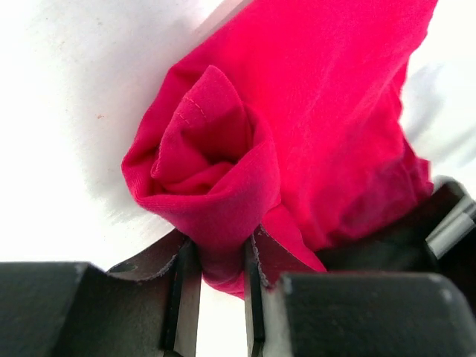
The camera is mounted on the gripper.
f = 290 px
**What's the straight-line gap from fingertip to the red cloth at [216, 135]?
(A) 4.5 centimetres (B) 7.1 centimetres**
(A)

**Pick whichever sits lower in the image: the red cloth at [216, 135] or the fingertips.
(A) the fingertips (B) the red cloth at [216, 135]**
(A)

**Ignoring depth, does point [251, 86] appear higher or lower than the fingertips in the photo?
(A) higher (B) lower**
(A)

